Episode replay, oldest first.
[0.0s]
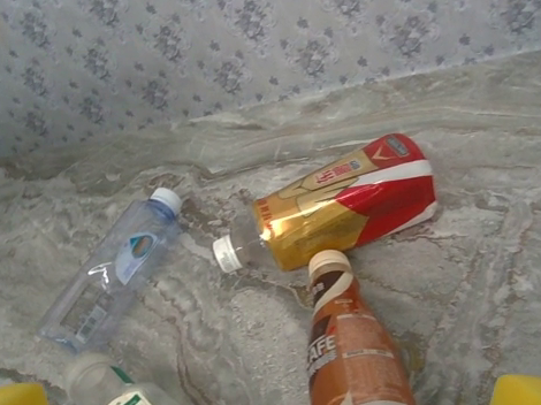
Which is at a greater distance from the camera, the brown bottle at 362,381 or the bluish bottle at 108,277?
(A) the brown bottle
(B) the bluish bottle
(B) the bluish bottle
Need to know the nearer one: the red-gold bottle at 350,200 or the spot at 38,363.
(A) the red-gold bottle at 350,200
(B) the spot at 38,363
(A) the red-gold bottle at 350,200
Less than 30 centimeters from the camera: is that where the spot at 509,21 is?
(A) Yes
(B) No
(B) No
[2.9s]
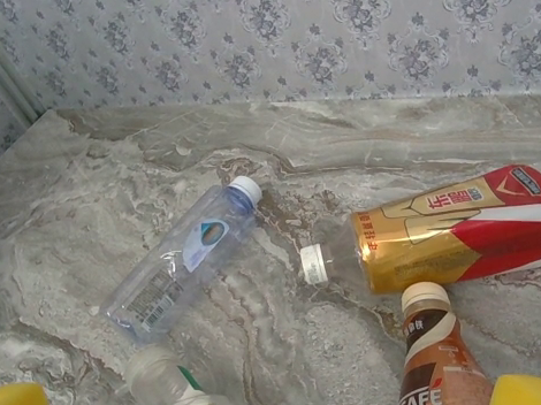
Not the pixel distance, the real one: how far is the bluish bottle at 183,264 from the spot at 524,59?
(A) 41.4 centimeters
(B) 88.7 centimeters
(A) 41.4 centimeters
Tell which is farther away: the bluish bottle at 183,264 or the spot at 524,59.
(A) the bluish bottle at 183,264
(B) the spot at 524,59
(B) the spot at 524,59
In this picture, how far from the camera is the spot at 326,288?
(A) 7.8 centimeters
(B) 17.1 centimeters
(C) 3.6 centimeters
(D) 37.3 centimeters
(D) 37.3 centimeters
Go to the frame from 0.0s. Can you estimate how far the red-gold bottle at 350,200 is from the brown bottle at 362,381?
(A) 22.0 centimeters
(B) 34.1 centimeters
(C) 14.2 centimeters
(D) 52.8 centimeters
(C) 14.2 centimeters
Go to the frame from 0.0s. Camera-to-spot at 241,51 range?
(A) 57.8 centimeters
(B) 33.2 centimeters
(A) 57.8 centimeters
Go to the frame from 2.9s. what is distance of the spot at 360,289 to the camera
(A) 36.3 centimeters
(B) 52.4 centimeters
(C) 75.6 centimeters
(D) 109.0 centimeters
(A) 36.3 centimeters
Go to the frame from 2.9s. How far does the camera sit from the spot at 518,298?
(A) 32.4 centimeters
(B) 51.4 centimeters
(A) 32.4 centimeters
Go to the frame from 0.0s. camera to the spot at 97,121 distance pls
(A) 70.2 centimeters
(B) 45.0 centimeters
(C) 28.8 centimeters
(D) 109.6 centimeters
(A) 70.2 centimeters
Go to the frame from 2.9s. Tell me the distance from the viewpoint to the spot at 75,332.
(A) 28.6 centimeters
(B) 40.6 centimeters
(B) 40.6 centimeters
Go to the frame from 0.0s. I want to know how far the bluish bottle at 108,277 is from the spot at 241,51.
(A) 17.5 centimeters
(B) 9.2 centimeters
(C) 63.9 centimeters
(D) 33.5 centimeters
(D) 33.5 centimeters
